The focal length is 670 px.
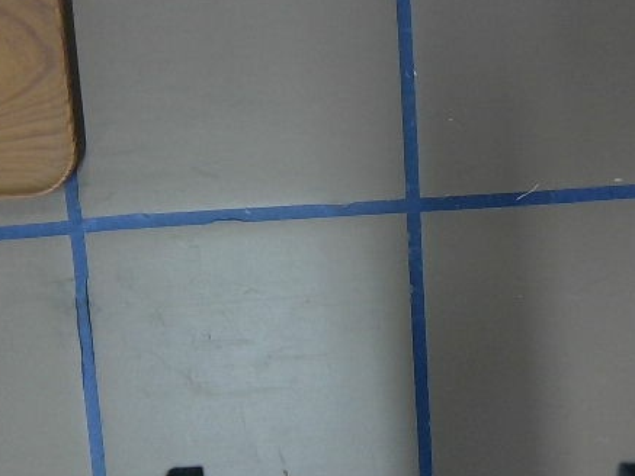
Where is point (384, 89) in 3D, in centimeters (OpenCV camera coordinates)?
(4.7, -10.5, 46.9)

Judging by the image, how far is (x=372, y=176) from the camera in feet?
1.560

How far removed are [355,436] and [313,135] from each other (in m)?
0.222

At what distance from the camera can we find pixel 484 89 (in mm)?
464

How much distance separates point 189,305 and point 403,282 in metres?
0.156

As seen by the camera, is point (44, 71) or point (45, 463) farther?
point (45, 463)

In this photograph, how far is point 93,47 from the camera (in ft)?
1.572

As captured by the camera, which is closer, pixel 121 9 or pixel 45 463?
pixel 121 9

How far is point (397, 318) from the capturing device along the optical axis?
19.08 inches

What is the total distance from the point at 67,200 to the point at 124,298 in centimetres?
8.0

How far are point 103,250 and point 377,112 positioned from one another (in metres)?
0.219

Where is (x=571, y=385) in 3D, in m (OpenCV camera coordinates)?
(0.185, 0.108, 0.481)

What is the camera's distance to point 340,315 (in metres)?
0.487

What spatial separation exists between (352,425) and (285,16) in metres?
0.298

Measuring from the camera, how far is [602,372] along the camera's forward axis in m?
0.479

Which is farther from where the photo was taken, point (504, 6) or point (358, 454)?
point (358, 454)

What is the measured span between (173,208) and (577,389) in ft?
1.053

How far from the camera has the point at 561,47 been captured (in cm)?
45.8

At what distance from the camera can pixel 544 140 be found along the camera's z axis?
0.465m

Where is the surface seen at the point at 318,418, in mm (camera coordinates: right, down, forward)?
(1, 133, 496)

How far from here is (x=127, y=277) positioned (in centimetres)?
49.5
